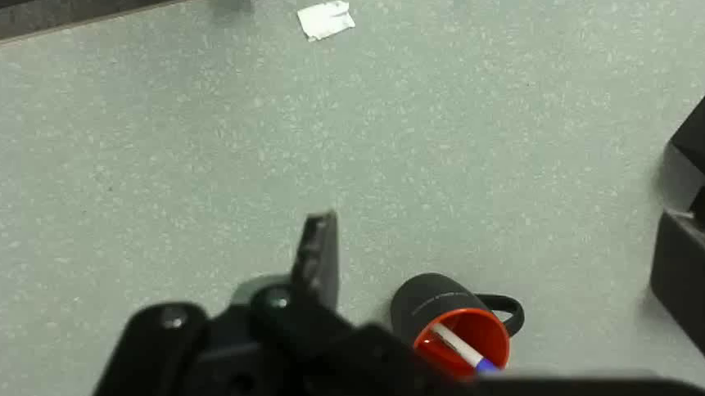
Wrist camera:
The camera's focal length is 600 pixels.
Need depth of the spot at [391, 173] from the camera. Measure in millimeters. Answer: About 525 millimeters from the camera.
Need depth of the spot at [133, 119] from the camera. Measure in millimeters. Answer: About 465 millimeters from the camera.
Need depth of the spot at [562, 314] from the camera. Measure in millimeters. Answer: About 614 millimeters from the camera.
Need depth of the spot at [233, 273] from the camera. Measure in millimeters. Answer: About 526 millimeters from the camera.
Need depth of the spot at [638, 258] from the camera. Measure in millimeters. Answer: About 610 millimeters from the camera.
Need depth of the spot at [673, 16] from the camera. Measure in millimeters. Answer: About 529 millimeters from the camera.
